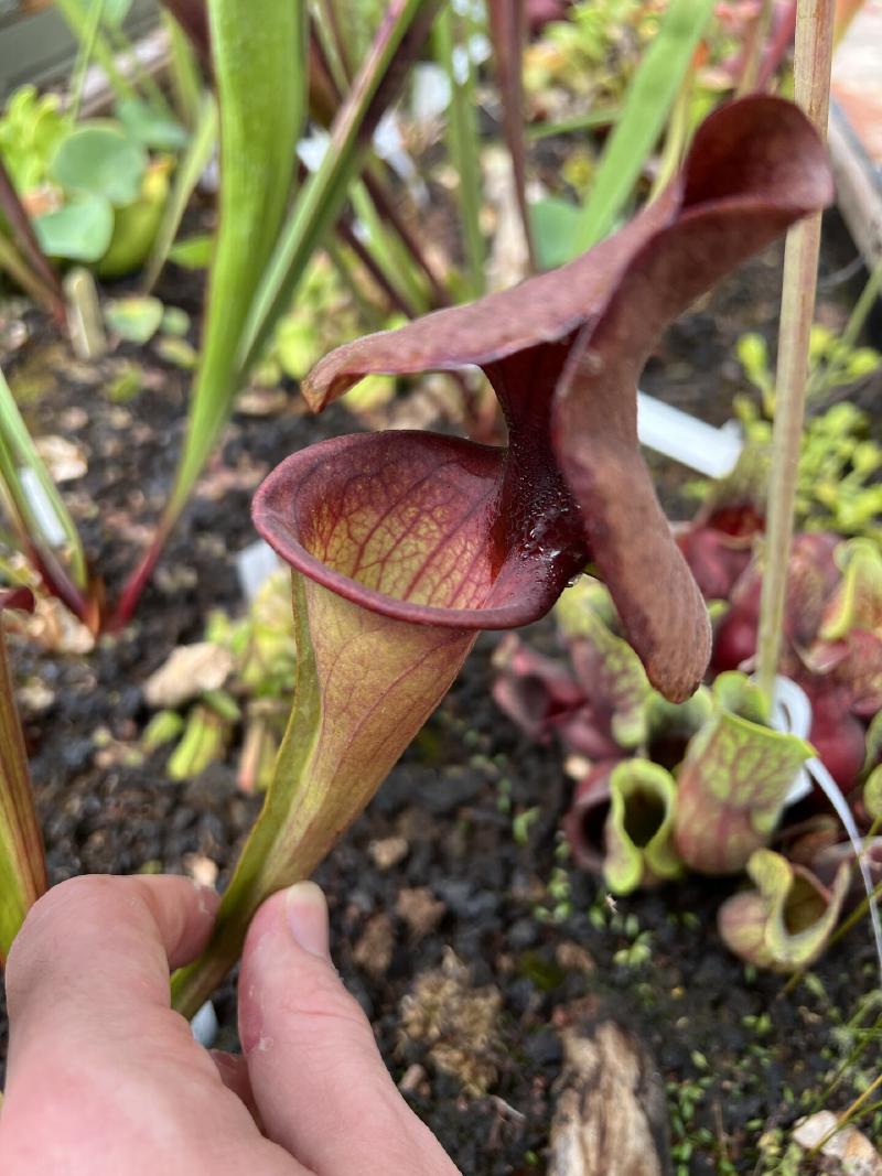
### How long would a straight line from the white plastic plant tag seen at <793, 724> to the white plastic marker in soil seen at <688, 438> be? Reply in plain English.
Measured point to point, the white plastic plant tag seen at <793, 724> and the white plastic marker in soil seen at <688, 438> are 0.179 meters apart.

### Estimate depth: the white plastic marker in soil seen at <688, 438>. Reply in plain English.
In camera coordinates, the white plastic marker in soil seen at <688, 438> has a depth of 0.511 meters.

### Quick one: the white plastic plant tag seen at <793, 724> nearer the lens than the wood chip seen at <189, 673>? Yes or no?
yes

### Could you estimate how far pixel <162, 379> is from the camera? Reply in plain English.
The distance between the lens and pixel <162, 379> is 0.549 meters.

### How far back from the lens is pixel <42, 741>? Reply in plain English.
The distance from the camera to pixel <42, 741> is 0.414 meters.

